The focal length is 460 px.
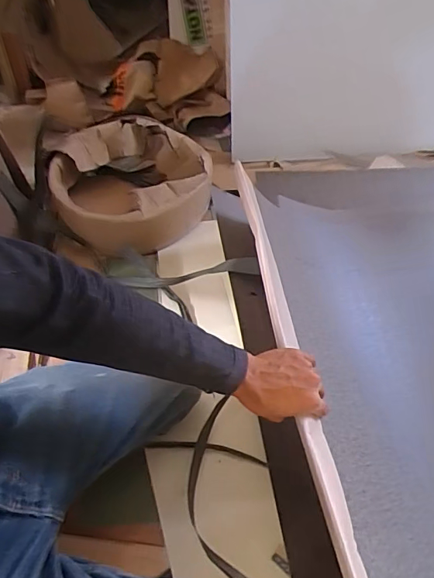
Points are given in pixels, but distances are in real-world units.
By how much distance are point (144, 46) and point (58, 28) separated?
1.060ft

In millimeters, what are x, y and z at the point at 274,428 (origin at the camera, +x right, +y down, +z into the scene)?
(81, 196, 652)

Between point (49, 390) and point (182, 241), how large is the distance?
18.64 inches

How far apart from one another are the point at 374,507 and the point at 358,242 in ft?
1.742

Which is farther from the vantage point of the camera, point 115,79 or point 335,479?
point 115,79

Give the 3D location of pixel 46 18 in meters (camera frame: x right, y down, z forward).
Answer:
(-0.508, -0.803, 1.381)

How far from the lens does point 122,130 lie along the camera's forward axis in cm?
104.0

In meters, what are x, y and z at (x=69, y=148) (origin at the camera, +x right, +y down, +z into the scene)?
(-0.325, -0.310, 1.024)

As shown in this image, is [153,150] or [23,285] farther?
[153,150]

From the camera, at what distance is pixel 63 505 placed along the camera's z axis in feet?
1.738

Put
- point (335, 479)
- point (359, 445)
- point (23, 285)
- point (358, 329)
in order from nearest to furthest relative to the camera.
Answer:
point (23, 285)
point (335, 479)
point (359, 445)
point (358, 329)

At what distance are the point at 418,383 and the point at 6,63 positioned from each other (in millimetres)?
1247

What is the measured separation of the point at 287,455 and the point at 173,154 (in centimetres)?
70.4

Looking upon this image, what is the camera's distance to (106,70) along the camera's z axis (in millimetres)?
1315

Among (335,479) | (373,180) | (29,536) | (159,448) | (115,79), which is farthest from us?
(115,79)

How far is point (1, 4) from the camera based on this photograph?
1.302m

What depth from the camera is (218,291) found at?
0.914 metres

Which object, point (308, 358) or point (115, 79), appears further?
point (115, 79)

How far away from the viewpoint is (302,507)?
2.058 feet

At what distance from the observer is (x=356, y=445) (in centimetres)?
67.2

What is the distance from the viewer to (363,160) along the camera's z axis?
3.788 feet

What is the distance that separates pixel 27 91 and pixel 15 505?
118.1 cm

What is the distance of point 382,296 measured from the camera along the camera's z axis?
904mm
